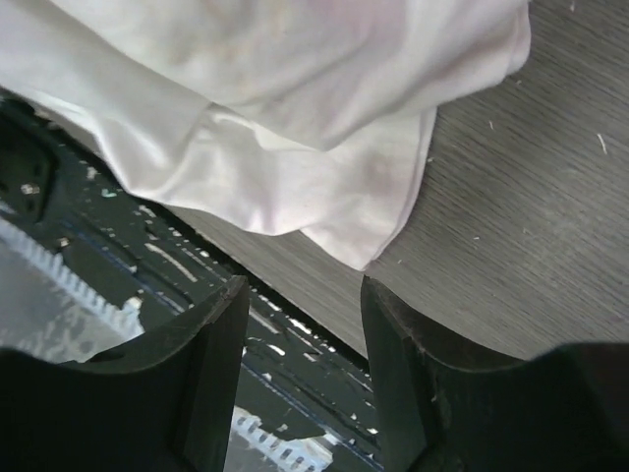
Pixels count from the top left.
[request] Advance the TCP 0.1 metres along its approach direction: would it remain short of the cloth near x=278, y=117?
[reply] No.
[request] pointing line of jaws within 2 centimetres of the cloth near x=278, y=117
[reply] No.
